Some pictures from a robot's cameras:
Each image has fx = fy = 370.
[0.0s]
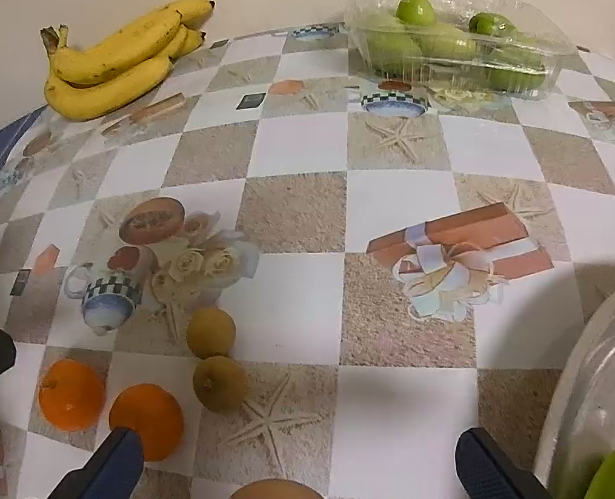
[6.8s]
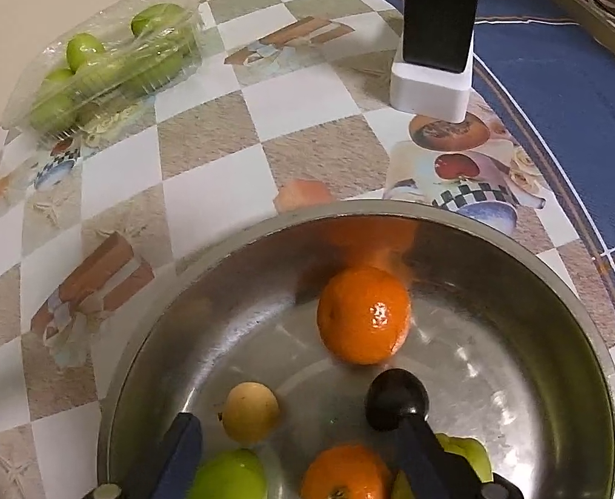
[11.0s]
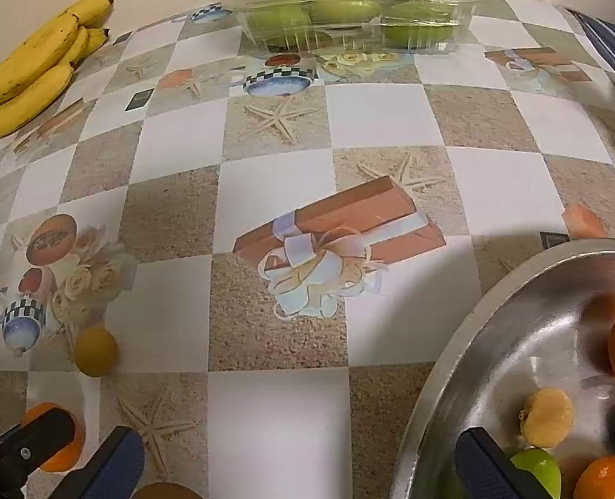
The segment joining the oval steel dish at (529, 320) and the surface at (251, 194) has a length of 15.7cm.
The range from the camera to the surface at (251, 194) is 20.6cm.
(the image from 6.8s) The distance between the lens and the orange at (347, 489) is 11.2cm.
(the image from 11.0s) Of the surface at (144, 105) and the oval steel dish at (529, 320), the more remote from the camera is the surface at (144, 105).
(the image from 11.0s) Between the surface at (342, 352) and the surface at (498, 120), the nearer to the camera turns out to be the surface at (342, 352).
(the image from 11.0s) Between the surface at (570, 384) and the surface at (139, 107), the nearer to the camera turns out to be the surface at (570, 384).
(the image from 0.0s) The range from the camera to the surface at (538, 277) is 17.5cm.
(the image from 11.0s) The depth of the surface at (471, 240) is 17.8cm.
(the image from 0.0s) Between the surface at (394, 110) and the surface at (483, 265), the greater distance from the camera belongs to the surface at (394, 110).
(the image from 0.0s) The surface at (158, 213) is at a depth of 24.5cm.
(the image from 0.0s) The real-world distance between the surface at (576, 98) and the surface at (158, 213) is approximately 37.2cm.
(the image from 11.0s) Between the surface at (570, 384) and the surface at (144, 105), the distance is 33.7cm.
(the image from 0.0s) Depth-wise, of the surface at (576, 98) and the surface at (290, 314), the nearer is the surface at (290, 314).
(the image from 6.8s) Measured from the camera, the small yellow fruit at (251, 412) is 14.2cm away.
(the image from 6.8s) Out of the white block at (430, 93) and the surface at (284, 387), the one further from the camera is the white block at (430, 93).
